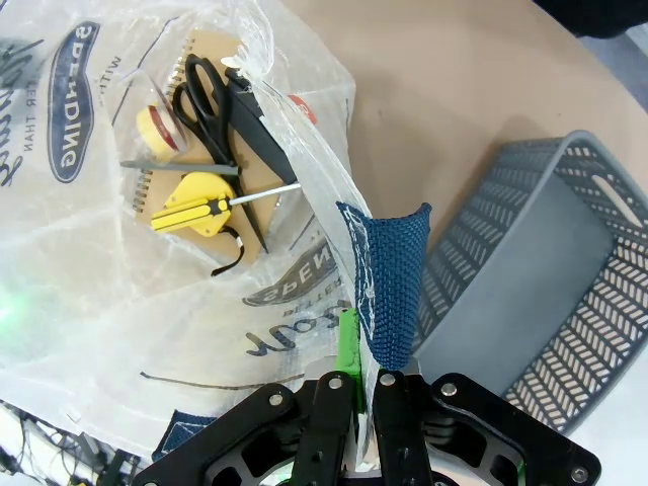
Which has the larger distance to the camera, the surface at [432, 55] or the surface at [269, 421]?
The surface at [432, 55]
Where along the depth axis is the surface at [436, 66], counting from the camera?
About 31.6 cm
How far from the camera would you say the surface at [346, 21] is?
About 30.4 cm
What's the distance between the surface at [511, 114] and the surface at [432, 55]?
About 10.1 cm
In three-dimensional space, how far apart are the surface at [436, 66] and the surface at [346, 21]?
About 9.7 cm
